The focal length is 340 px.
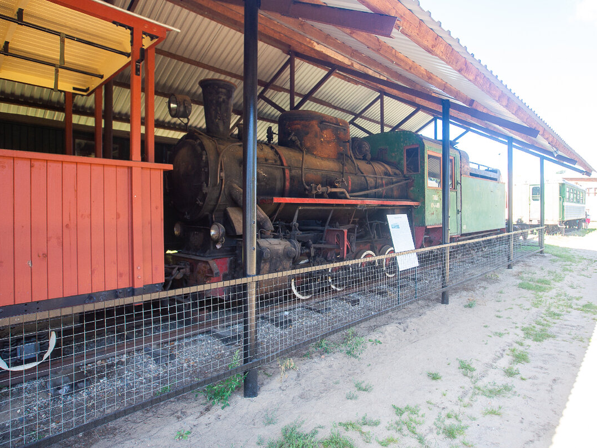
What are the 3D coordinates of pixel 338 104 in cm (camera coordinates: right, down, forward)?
(143, -425, 1215)

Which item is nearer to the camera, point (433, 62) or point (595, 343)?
point (595, 343)

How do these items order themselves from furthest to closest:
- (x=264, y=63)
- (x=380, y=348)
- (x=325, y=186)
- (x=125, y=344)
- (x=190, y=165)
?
(x=264, y=63) > (x=325, y=186) > (x=190, y=165) > (x=380, y=348) > (x=125, y=344)

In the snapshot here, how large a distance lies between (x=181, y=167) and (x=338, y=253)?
9.59ft

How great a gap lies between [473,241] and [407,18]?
3878mm

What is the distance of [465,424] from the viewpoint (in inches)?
101

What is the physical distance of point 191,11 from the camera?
20.2 feet

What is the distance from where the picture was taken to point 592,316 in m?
5.12

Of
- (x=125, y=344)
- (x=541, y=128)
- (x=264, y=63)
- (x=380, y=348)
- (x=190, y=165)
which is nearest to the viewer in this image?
(x=125, y=344)

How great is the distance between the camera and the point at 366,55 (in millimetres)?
5550

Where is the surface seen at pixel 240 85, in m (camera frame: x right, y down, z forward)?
(-1.59, -3.78, 9.32)

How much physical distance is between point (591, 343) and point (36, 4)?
6969mm

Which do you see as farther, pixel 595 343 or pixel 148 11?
pixel 148 11

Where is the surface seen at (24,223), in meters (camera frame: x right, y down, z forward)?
(-2.11, -0.01, 2.62)

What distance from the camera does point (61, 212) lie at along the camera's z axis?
2771 millimetres

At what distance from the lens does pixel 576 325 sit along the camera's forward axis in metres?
4.72

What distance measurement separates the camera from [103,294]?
3.05 metres

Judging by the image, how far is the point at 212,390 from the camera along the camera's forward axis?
2.90 meters

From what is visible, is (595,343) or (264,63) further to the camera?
(264,63)

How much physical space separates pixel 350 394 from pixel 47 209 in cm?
292

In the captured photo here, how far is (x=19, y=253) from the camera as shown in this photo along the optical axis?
2605mm

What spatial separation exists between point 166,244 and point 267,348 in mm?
2696

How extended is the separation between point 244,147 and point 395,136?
5903 millimetres
